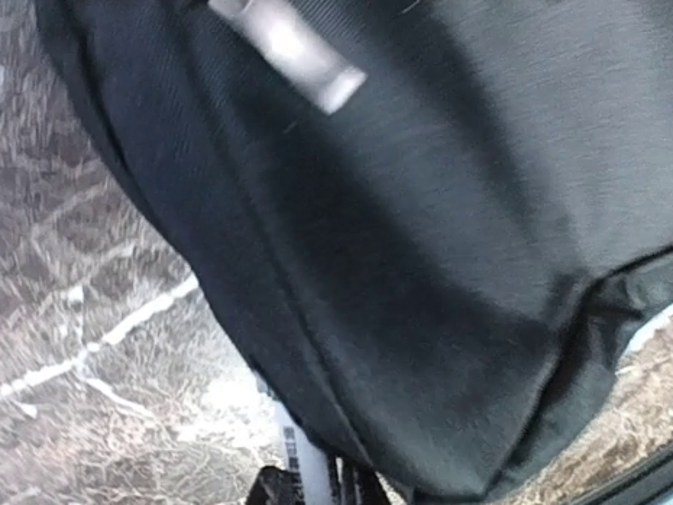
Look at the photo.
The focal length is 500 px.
Guess how far the spot at (148, 497) is from the lens.
Answer: Around 220 mm
Now determine: the spot at (644, 126) or the spot at (149, 378), which is farther from the camera?
Answer: The spot at (149, 378)
Range to the spot at (539, 165)?
Answer: Around 139 mm
Distance of the spot at (591, 333) from the lens?
Answer: Around 151 mm
Estimate how far the spot at (591, 333) lies from the spot at (149, 378) in the physical scene.
Answer: Around 179 mm
